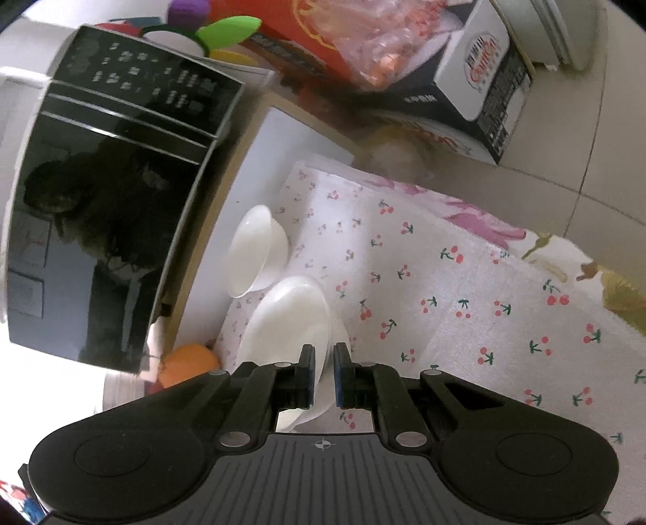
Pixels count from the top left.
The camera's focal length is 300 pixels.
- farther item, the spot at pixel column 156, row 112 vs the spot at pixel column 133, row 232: the spot at pixel column 133, row 232
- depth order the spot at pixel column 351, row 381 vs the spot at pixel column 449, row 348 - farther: the spot at pixel column 449, row 348
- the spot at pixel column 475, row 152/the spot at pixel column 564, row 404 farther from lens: the spot at pixel column 475, row 152
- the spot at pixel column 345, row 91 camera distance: 53.2 cm
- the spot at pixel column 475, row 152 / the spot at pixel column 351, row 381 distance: 55.6 cm
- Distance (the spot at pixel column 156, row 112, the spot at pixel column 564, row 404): 43.9 cm
